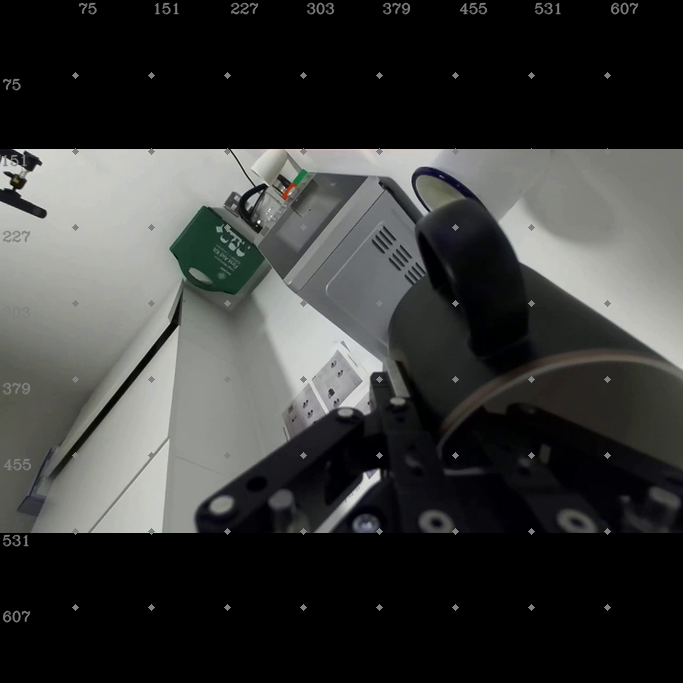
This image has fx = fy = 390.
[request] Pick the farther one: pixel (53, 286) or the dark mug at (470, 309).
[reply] pixel (53, 286)
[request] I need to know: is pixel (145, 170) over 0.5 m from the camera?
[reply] Yes.
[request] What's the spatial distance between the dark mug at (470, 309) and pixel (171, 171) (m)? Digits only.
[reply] 1.39
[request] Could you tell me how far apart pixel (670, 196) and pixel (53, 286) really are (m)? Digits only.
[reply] 1.52
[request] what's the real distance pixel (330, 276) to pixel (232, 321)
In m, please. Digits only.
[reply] 0.90
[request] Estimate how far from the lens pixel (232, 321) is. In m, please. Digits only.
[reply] 1.43
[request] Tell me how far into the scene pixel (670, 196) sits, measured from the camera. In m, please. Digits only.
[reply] 0.27
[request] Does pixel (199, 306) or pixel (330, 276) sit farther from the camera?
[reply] pixel (199, 306)
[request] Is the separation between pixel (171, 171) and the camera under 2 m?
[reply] Yes.
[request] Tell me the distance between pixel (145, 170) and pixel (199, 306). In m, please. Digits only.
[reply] 0.46
